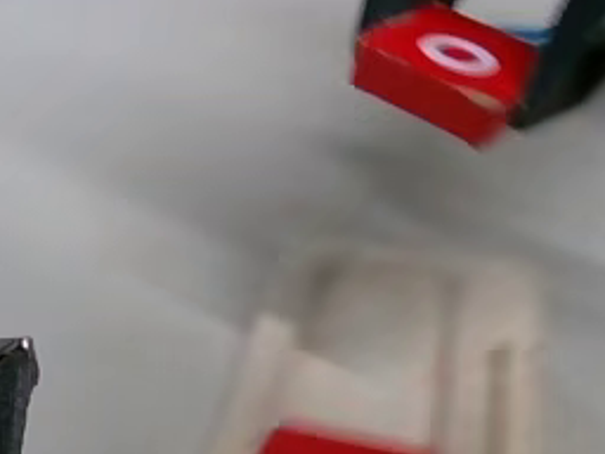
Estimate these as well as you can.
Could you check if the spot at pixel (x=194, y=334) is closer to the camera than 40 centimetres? Yes.
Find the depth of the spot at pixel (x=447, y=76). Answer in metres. Roughly 0.184 metres.
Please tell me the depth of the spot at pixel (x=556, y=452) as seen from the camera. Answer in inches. Roughly 7.1 inches.
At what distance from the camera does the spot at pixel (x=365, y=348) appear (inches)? Roughly 8.1 inches.
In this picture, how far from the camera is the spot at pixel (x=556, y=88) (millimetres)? Roughly 182 millimetres.
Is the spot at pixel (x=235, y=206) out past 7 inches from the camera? Yes.
